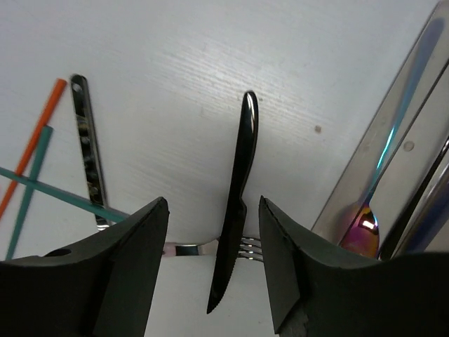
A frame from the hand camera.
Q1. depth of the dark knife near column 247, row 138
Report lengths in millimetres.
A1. 241 millimeters

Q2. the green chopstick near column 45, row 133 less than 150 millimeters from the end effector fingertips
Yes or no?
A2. no

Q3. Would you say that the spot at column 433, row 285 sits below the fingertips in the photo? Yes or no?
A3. yes

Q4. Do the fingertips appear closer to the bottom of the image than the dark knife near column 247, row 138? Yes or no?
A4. yes

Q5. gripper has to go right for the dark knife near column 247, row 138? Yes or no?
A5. yes

